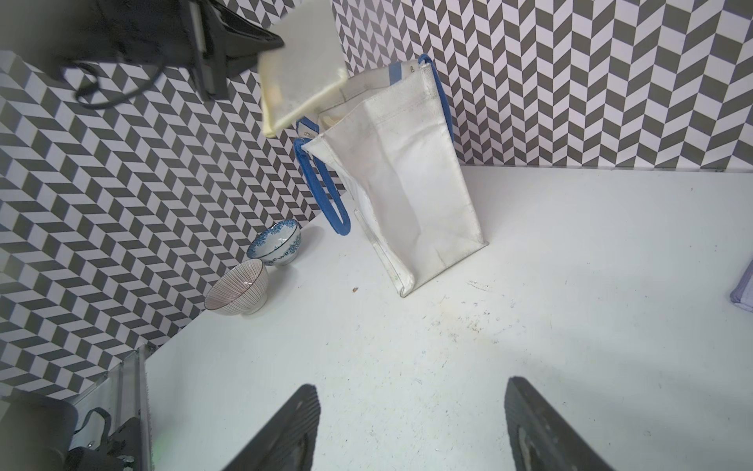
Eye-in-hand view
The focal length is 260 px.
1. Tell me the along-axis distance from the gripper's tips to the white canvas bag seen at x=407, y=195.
Around 25.7 centimeters
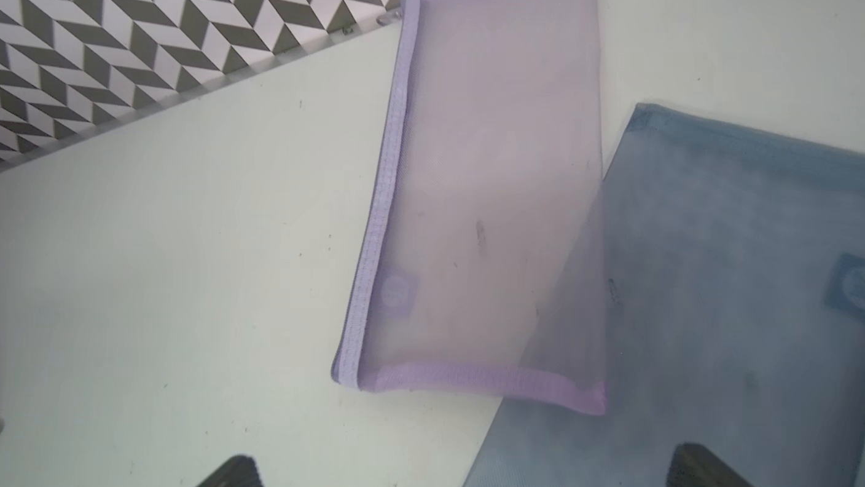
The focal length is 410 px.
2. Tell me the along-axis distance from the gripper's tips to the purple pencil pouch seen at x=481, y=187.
Around 13.3 centimeters
